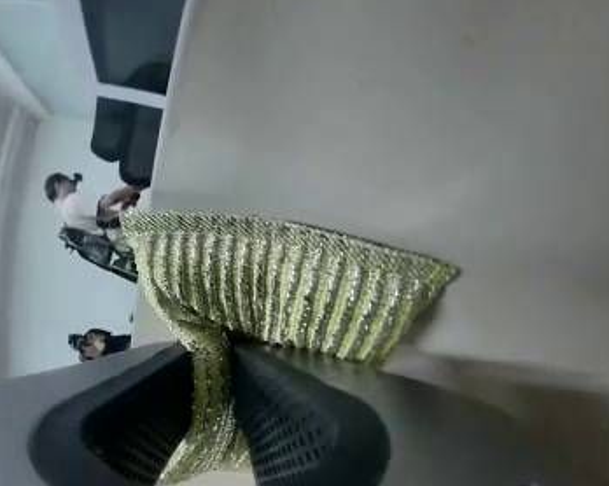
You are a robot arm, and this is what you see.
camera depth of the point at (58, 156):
2.39 m
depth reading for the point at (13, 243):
2.17 m
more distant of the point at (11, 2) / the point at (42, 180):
the point at (42, 180)
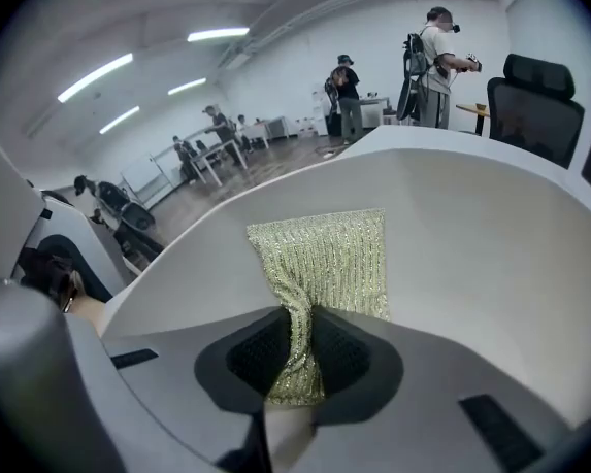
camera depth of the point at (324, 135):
3.55 m
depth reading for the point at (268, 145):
4.36 m
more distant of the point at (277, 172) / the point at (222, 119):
the point at (222, 119)
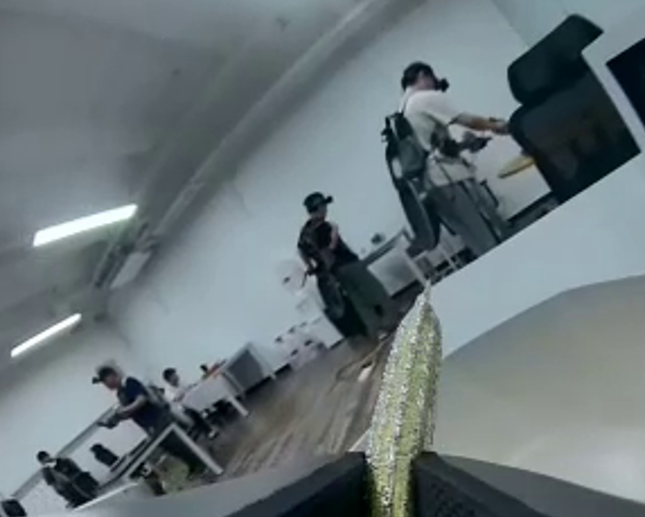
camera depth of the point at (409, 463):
0.09 m
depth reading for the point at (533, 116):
0.96 m
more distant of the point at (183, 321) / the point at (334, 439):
the point at (183, 321)
